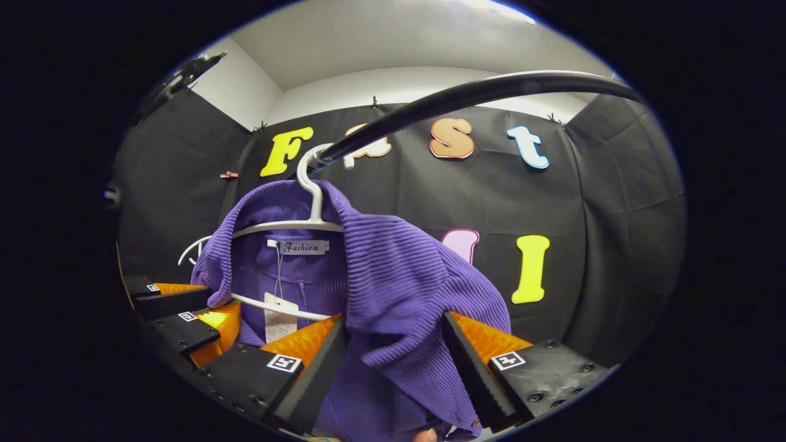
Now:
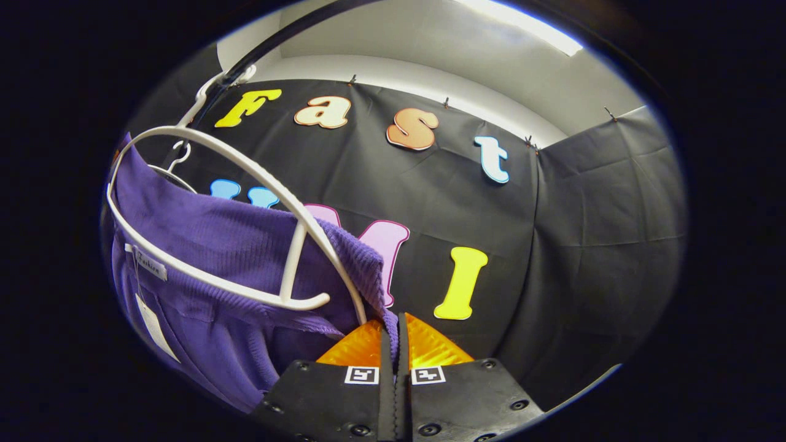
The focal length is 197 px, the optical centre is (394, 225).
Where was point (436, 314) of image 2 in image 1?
[514, 300]
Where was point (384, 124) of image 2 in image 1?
[425, 141]
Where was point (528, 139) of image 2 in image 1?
[551, 116]
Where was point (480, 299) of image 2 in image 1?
[549, 279]
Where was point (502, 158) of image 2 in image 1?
[537, 144]
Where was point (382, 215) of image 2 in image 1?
[452, 225]
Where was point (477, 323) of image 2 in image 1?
[550, 302]
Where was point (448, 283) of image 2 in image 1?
[520, 271]
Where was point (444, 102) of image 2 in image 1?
hidden
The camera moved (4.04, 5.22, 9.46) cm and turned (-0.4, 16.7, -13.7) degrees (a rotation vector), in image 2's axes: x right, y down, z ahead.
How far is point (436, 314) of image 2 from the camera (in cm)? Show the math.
Same point in image 1: (514, 300)
Lens distortion: too large to triangulate
Estimated depth ≈ 60.4 cm
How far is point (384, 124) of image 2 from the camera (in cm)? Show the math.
Same point in image 1: (425, 141)
Lens distortion: too large to triangulate
Estimated depth ≈ 69.5 cm
